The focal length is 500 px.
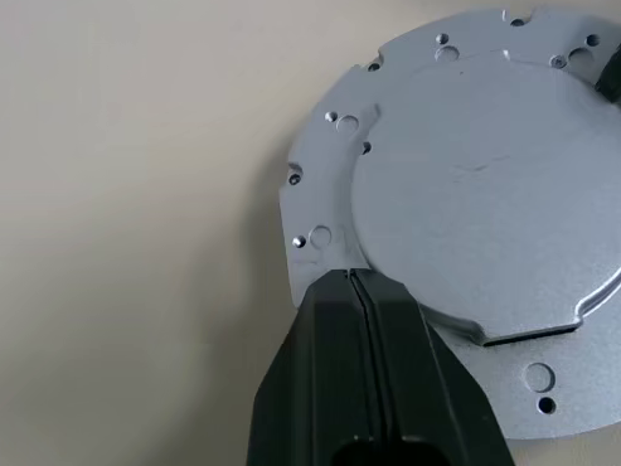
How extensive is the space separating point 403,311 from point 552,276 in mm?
35

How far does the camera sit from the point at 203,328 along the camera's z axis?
0.407 feet

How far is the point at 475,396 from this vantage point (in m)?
0.064

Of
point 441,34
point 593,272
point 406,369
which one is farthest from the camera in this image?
point 441,34

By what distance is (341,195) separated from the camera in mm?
110

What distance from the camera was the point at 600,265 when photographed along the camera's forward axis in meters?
0.089

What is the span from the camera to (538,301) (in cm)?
8.9

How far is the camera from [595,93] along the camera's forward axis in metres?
0.106

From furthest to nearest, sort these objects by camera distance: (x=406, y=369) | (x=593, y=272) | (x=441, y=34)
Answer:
(x=441, y=34) > (x=593, y=272) > (x=406, y=369)

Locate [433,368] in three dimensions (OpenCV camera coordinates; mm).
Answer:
(16, 17, 64)

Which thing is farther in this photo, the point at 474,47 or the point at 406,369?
the point at 474,47

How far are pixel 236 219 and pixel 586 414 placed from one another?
3.69 inches

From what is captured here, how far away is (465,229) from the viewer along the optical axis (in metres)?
0.096

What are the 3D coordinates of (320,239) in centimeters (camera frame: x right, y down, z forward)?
(0.2, 0.1, 10.9)

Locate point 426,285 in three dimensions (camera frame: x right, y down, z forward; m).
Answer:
(0.022, 0.010, 0.094)

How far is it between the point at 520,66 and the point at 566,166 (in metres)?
0.028

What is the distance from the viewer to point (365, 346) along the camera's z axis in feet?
0.218

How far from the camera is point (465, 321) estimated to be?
0.091 metres

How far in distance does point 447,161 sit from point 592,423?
0.181 feet

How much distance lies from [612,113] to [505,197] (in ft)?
0.100

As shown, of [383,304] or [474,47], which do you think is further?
[474,47]

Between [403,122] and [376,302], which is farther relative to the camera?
[403,122]
